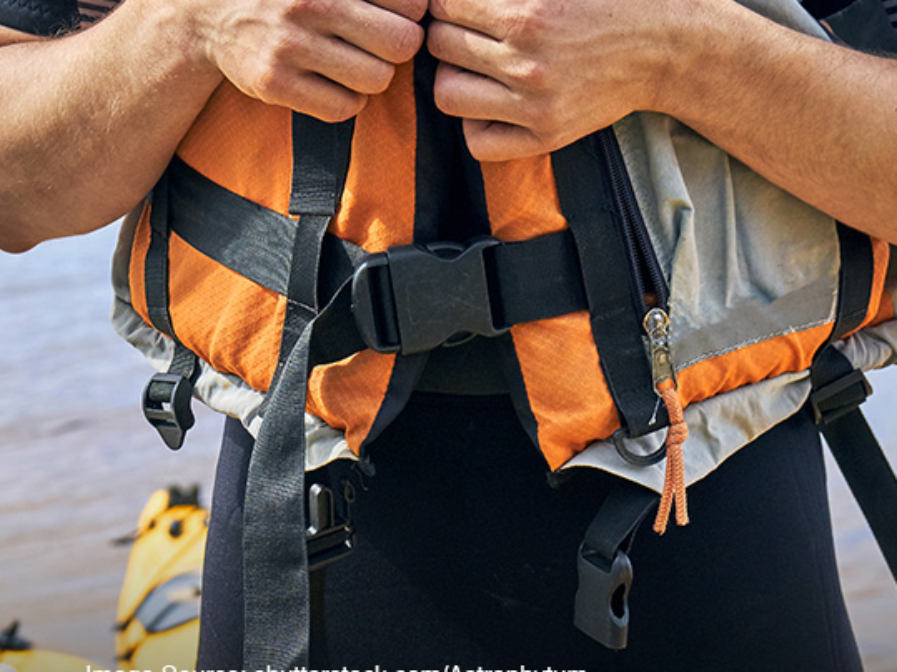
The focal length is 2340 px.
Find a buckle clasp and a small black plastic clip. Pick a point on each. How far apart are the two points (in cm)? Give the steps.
Buckle clasp: pixel (426, 296), depth ≈ 111.7 cm
Small black plastic clip: pixel (603, 596), depth ≈ 110.6 cm
Offset in the image plane ≈ 16.3 cm
Depth offset = 111.7 - 110.6 = 1.1 cm
Total distance = √(offset in the image plane² + depth offset²) = √(16.3² + 1.1²) = 16.3 cm
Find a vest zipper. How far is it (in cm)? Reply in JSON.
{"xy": [653, 331], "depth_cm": 112.0}
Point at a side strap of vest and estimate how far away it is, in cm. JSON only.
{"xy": [879, 471], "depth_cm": 125.0}
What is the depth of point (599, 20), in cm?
108.6
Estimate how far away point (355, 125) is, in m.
1.147
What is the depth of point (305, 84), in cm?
111.3
